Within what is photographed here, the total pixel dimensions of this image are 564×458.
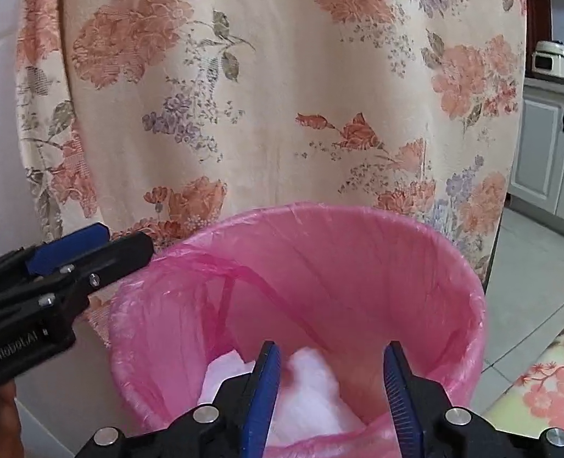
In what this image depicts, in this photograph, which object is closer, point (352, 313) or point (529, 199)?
point (352, 313)

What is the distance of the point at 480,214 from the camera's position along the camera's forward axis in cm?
49.2

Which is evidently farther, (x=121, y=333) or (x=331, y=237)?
(x=331, y=237)

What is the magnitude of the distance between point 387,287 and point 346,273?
0.143ft

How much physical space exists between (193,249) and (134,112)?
136 millimetres

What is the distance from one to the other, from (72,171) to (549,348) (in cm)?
43.4

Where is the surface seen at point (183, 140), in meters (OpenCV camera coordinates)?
(-0.088, -0.078, 0.284)

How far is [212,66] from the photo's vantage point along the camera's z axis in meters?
0.286

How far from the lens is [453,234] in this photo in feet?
1.578

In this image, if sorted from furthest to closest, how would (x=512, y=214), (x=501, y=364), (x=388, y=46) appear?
1. (x=512, y=214)
2. (x=501, y=364)
3. (x=388, y=46)

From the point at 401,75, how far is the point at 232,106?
0.578 ft

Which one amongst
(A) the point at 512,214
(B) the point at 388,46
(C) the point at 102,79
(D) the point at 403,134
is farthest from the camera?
(A) the point at 512,214

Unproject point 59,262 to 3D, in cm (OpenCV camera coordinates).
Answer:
(-13.8, 1.5, 17.5)

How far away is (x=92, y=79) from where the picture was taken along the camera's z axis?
0.818 feet

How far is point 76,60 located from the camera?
0.775ft

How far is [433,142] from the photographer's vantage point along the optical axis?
38.6 centimetres

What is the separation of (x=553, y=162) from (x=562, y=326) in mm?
882

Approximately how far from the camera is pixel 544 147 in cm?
130.4

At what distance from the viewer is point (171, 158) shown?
11.45 inches

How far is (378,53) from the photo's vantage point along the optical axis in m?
0.305

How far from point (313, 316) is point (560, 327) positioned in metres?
1.127

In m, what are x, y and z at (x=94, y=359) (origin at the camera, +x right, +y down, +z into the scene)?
(-0.228, 0.144, 0.334)

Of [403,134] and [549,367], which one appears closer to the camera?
[549,367]
